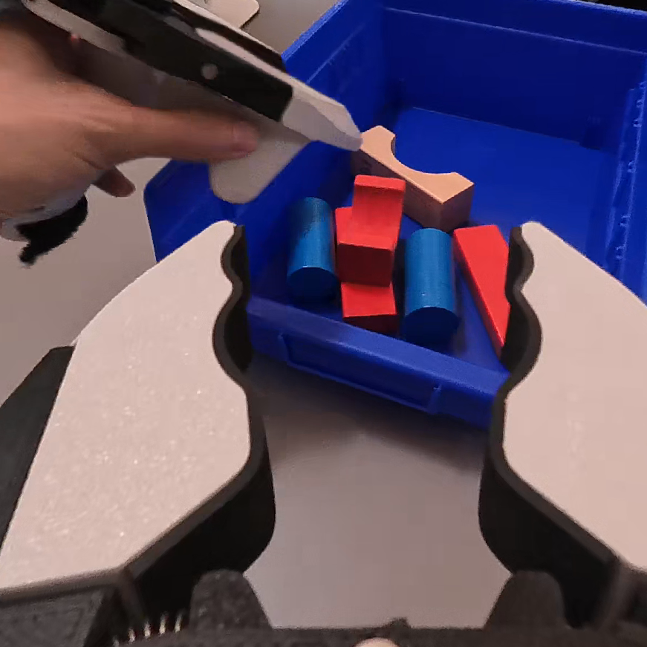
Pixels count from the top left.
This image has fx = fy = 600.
Operator: Now find how far the spot at pixel x=130, y=375 is from the spot at pixel x=334, y=366.
(A) 20.1 cm (B) 32.3 cm (C) 51.7 cm
Robot: (A) 20.1 cm
Operator: Which is farther out, the spot at pixel x=130, y=375 or the spot at pixel x=224, y=244?
(A) the spot at pixel x=130, y=375 (B) the spot at pixel x=224, y=244
Robot: (B) the spot at pixel x=224, y=244
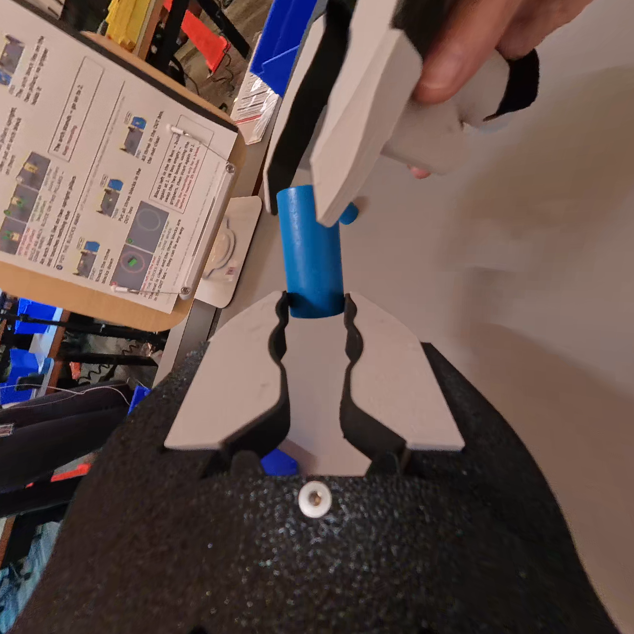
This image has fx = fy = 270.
Operator: Now find how far the spot at pixel x=71, y=438 is from the spot at pixel x=349, y=15.
(A) 88.4 cm (B) 162.4 cm
Robot: (B) 162.4 cm
Operator: Which is farther out, the spot at pixel x=220, y=369 or the spot at pixel x=275, y=551?
(A) the spot at pixel x=220, y=369 (B) the spot at pixel x=275, y=551
Robot: (A) the spot at pixel x=220, y=369
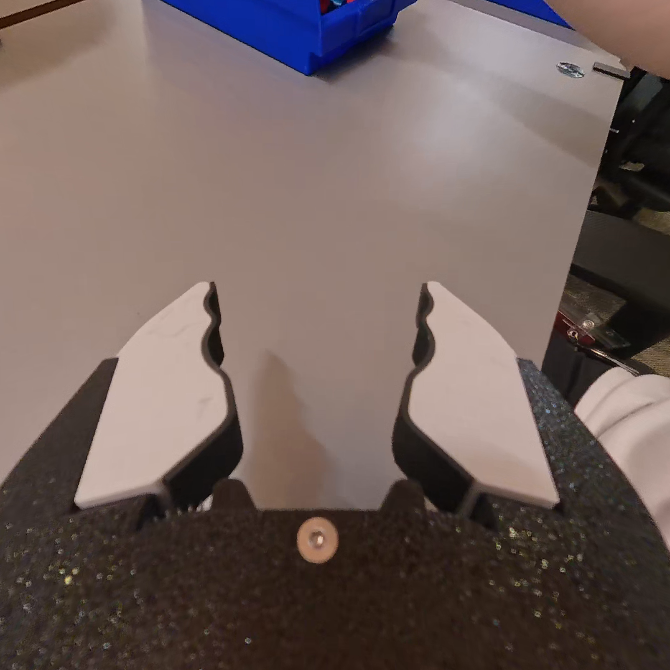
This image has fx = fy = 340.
Operator: Now find how far the spot at pixel x=433, y=90 is from the spot at pixel x=600, y=501.
(A) 70.6 cm (B) 42.1 cm
Robot: (B) 42.1 cm
Operator: Which is farther out, the spot at pixel x=433, y=90 or the spot at pixel x=476, y=466?
(A) the spot at pixel x=433, y=90 (B) the spot at pixel x=476, y=466
Robot: (A) the spot at pixel x=433, y=90
